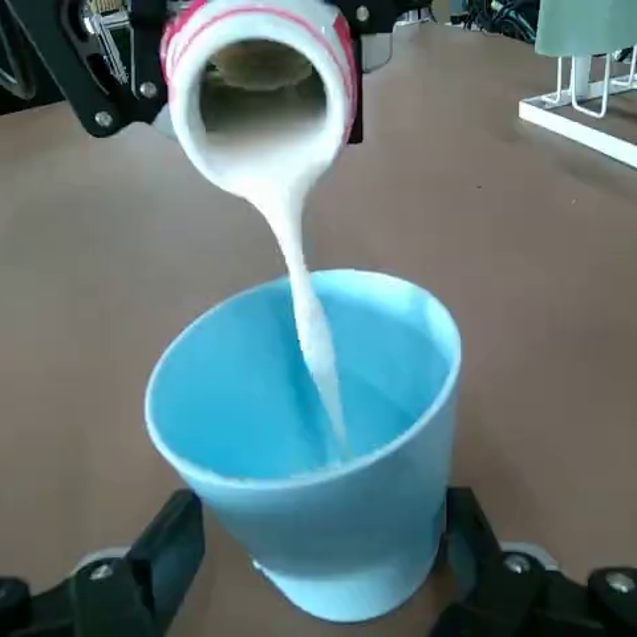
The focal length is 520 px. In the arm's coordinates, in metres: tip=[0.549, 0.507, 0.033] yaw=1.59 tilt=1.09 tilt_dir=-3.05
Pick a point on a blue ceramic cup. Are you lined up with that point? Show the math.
Blue ceramic cup: pixel (313, 451)
Spot straight below the gripper: (343, 549)
Gap right in the image ~ -0.007 m
Gap up in the image ~ 0.023 m
Image right, in the arm's axes = (cos(yaw), sin(yaw)) = (cos(1.59), sin(1.59)) = (-0.019, 1.000)
Image up, in the arm's axes = (-sin(yaw), cos(yaw)) = (-1.000, -0.019)
Move = gap right * image right + gap up * image up = -0.007 * (-0.019, 1.000) + 0.023 * (-1.000, -0.019) = (-0.023, -0.007) m
Target = tip + move = (0.549, 0.507) + (-0.023, -0.007) = (0.526, 0.500) m
Distance to move = sqrt((-0.023)**2 + (-0.007)**2) = 0.024 m
Lined up (within 0.02 m)? 0.024 >= 0.02, so no
